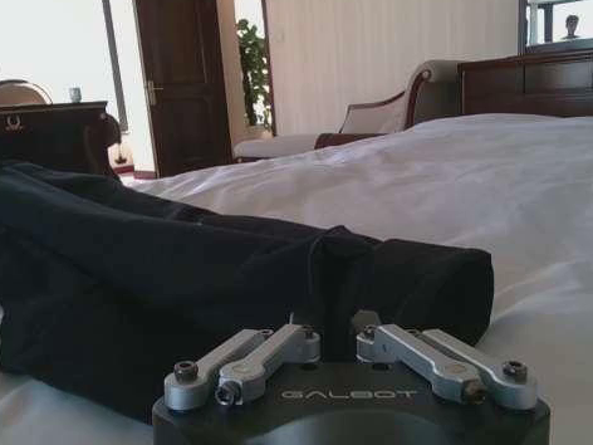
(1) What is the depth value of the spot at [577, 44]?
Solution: Around 291.5 centimetres.
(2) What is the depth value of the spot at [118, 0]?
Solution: Around 481.4 centimetres.
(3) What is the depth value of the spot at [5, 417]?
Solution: Around 22.8 centimetres.
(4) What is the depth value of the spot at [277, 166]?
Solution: Around 89.5 centimetres.
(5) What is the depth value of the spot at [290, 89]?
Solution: Around 460.3 centimetres.
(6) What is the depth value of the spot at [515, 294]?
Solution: Around 30.1 centimetres.
